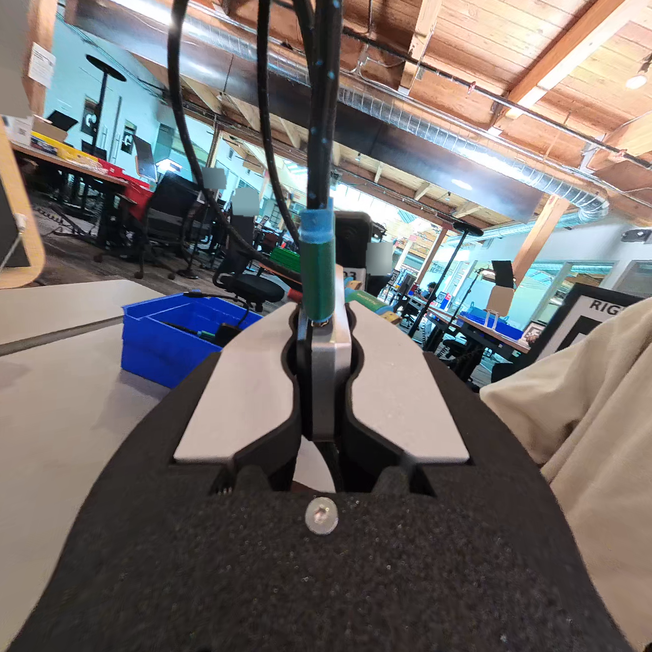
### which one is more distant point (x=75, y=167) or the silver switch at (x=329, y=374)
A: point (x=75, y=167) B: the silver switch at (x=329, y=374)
A

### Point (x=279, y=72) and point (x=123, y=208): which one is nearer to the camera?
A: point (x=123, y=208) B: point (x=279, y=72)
A

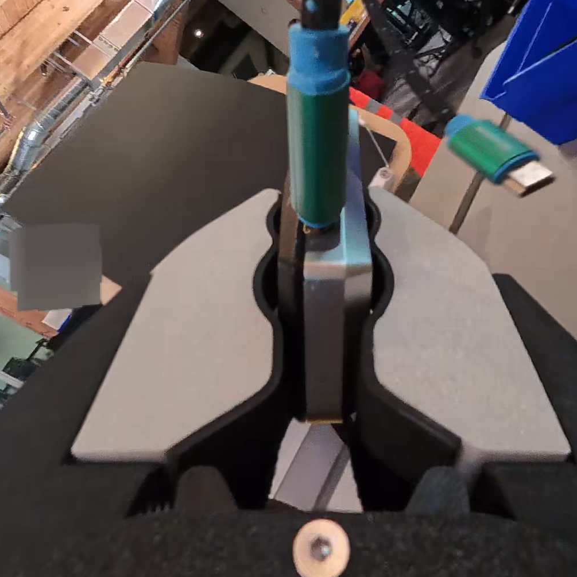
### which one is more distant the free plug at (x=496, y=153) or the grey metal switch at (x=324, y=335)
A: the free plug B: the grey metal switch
A

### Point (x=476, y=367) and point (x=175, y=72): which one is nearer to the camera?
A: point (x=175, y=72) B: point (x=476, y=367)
B

